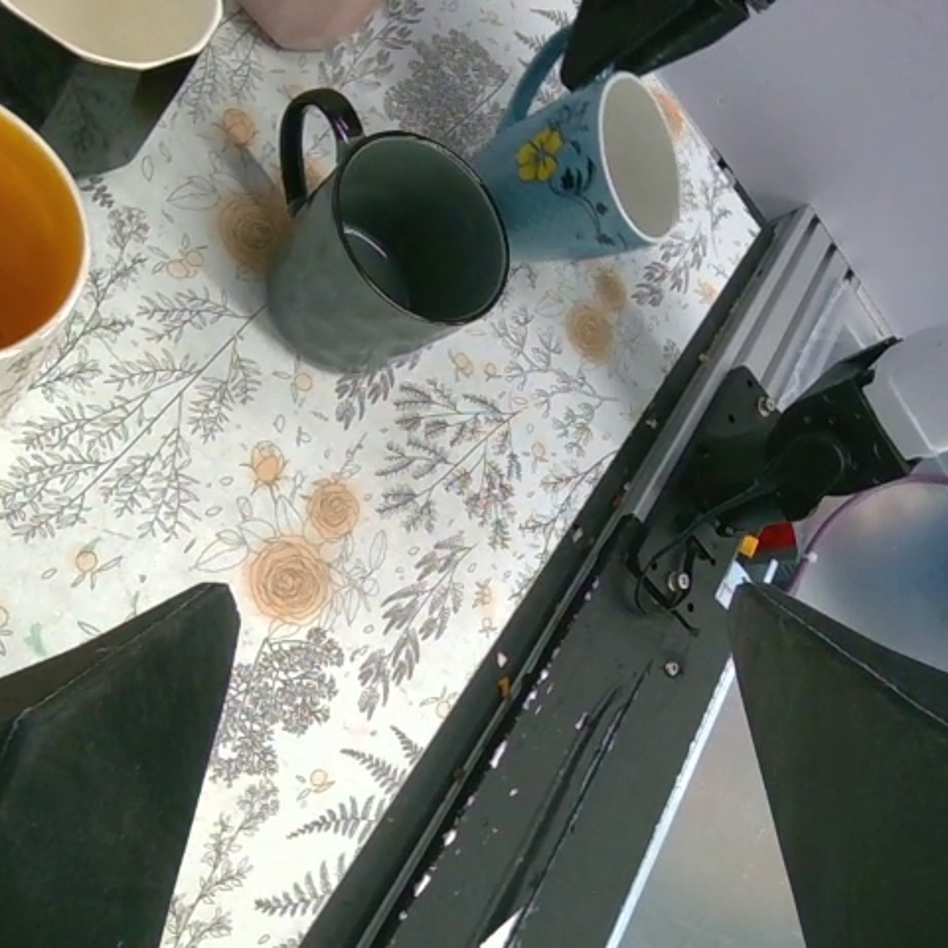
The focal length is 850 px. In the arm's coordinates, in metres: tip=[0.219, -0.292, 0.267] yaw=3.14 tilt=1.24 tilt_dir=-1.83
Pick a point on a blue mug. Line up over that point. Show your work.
Blue mug: at (579, 172)
Where the gripper would land: (126, 666)
Gap right in the image ~ 0.141 m
Gap up in the image ~ 0.221 m
Image right, in the arm's axes = (cos(yaw), sin(yaw)) = (cos(3.14), sin(3.14)) = (-1.000, 0.002)
Image up, in the arm's axes = (-sin(yaw), cos(yaw)) = (-0.002, -1.000)
Move = gap right * image right + gap up * image up = 0.141 * (-1.000, 0.002) + 0.221 * (-0.002, -1.000) = (-0.141, -0.221) m
New position = tip + move = (0.219, -0.292) + (-0.141, -0.221) = (0.078, -0.513) m
Distance to move = sqrt((-0.141)**2 + (-0.221)**2) = 0.262 m
Lined up before the move (within 0.02 m)? 0.262 >= 0.02, so no
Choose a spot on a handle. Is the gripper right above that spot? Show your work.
Handle: at (324, 99)
Where the gripper would land: (126, 666)
Gap right in the image ~ 0.034 m
Gap up in the image ~ 0.236 m
Image right, in the arm's axes = (cos(yaw), sin(yaw)) = (cos(3.14), sin(3.14)) = (-1.000, 0.002)
Image up, in the arm's axes = (-sin(yaw), cos(yaw)) = (-0.002, -1.000)
Move = gap right * image right + gap up * image up = 0.034 * (-1.000, 0.002) + 0.236 * (-0.002, -1.000) = (-0.034, -0.236) m
New position = tip + move = (0.219, -0.292) + (-0.034, -0.236) = (0.185, -0.528) m
Distance to move = sqrt((-0.034)**2 + (-0.236)**2) = 0.238 m
Lined up (within 0.02 m)? 0.238 >= 0.02, so no
